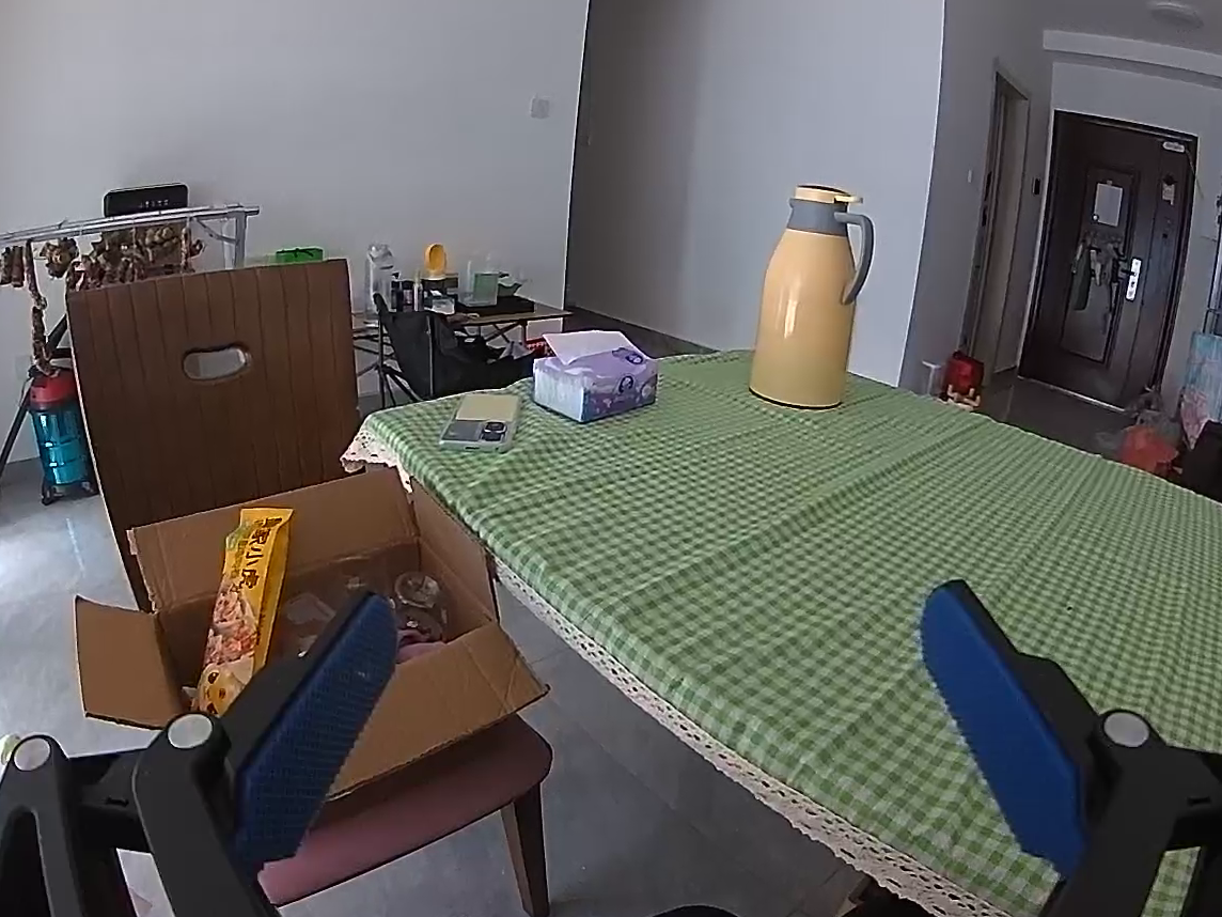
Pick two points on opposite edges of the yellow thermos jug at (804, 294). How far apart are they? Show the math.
Actual size ≈ 13.3 cm
Edge pixels: (762, 286), (853, 305)
Size in the image = √((853 − 762)² + (305 − 286)²) = 93 px
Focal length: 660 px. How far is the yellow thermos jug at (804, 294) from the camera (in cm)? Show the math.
Distance = focal length × actual size ÷ size in the image = 660 × 13.3 ÷ 93 = 94.4 cm
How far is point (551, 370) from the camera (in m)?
0.821
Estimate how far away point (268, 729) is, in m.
0.069
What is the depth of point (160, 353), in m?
0.636
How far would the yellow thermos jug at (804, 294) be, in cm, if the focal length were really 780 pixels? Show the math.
Distance = focal length × actual size ÷ size in the image = 780 × 13.3 ÷ 93 = 111.5 cm
